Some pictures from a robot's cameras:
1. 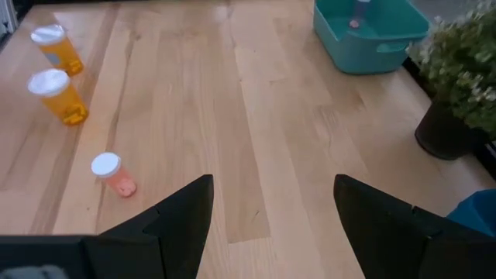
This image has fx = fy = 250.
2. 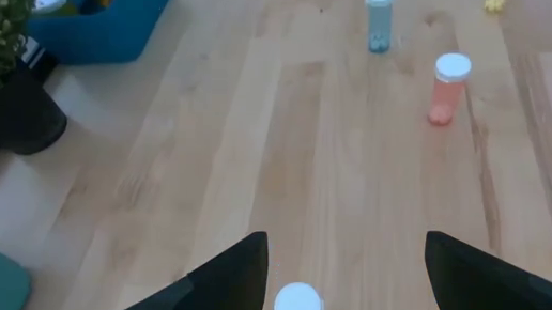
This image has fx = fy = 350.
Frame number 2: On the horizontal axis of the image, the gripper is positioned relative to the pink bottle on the left.
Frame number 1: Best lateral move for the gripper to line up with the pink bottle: left.
